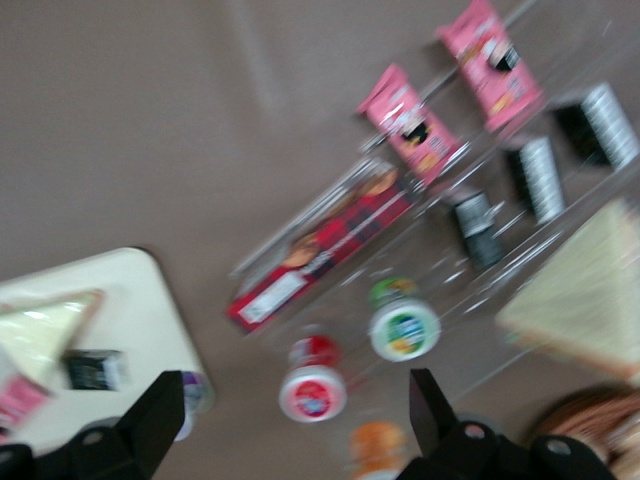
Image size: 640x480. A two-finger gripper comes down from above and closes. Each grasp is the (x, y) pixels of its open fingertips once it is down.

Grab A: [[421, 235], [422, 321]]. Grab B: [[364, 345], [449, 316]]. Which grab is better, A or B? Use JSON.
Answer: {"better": "B", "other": "finger_hits_object"}

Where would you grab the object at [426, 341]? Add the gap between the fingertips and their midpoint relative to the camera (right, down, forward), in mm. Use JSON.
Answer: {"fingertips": [[364, 331], [439, 305]], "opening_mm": 79, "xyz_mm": [77, 78, 384]}

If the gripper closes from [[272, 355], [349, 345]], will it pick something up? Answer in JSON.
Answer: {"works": false, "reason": "slips"}

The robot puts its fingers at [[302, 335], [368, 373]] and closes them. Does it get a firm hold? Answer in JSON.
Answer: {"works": false, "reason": "slips"}

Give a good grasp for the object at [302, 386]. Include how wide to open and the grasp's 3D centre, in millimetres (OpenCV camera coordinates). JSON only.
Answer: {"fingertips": [[275, 378], [353, 386]], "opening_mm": 84, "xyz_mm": [-10, 151, 409]}

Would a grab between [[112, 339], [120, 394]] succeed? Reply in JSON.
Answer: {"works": true}

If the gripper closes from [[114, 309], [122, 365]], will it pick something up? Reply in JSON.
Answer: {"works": false, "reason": "finger_hits_object"}

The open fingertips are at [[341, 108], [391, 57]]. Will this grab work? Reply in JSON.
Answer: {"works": false, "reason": "slips"}

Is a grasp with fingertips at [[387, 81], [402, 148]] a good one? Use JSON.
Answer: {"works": false, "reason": "too_narrow"}

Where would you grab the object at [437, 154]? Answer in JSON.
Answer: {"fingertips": [[365, 142], [432, 96]]}

